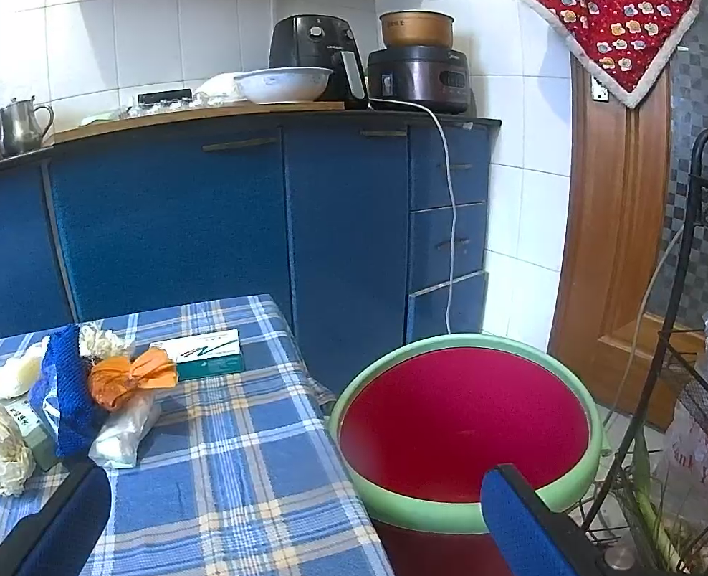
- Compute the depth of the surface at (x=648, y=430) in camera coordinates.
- Somewhere near 104.4 cm.
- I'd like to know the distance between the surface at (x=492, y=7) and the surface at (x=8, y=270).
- It's about 147.2 cm.
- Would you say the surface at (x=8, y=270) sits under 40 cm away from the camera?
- No.
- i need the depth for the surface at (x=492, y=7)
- About 116.0 cm from the camera.
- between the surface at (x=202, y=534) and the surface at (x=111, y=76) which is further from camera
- The farther one is the surface at (x=111, y=76).
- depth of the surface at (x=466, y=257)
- About 140.1 cm.
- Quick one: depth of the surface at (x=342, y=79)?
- Depth: 104.7 cm.
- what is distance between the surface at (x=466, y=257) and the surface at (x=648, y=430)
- That's roughly 79.7 cm.
